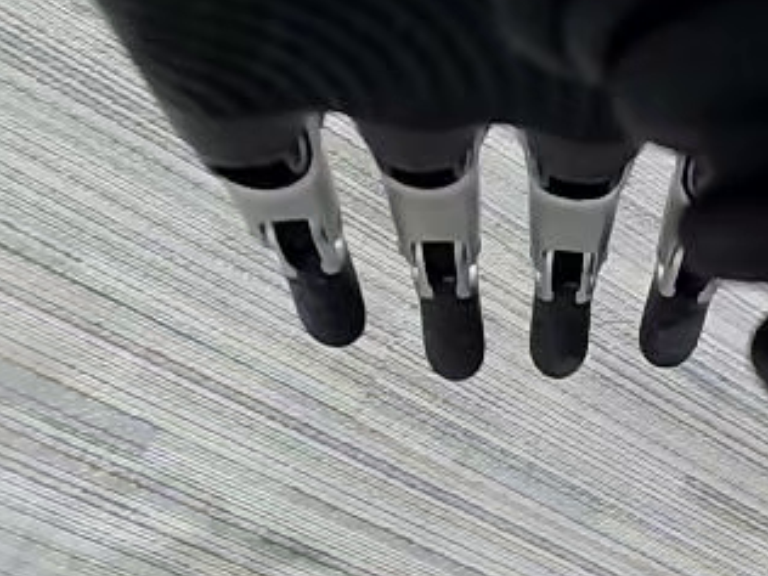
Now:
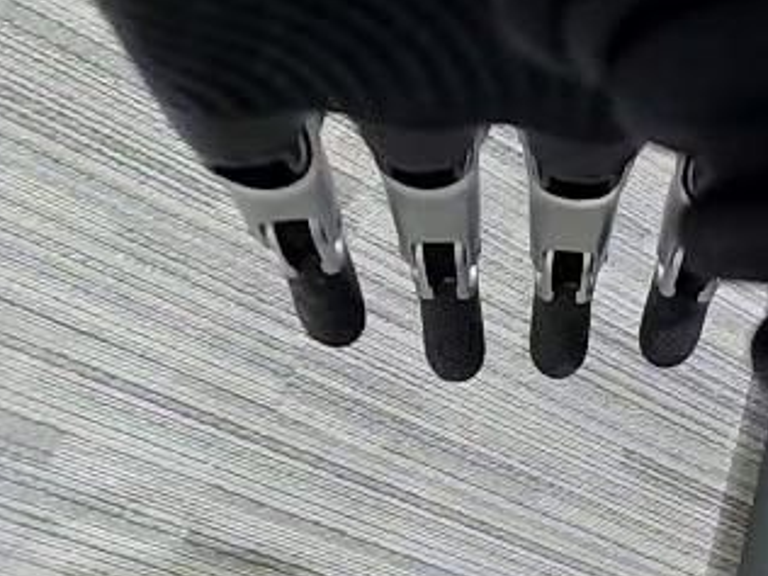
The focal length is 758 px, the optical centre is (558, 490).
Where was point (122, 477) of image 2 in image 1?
[209, 474]
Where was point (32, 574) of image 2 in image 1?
[120, 562]
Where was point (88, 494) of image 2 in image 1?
[176, 488]
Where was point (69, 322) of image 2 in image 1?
[169, 323]
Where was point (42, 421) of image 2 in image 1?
[139, 416]
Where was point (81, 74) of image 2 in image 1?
hidden
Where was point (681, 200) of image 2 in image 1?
on the gripper
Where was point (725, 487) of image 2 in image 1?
out of view
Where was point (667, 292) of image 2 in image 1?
on the gripper
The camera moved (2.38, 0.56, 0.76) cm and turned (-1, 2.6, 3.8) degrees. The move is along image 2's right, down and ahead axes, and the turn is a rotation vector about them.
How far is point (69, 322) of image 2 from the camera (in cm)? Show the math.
Match in image 1: (169, 323)
Lens distortion: small
Corrected for the turn = (169, 323) rotated by (1, -2.6, -3.8) degrees = (112, 333)
Shift in x = 112 - 69 = 43 px
Pixels from centre = 112 - 558 = -446 px
Depth = (focal length * move right - pixels from centre * move ahead) / shift = (758 * 2.38 - (-446) * 0.76) / 43 = (1804.04 - (-338.96)) / 43 = 2143 / 43 = 49.8 cm
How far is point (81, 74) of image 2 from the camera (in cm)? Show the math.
Match in image 1: hidden, so can't triangulate
Depth by eye ≈ 52.7 cm
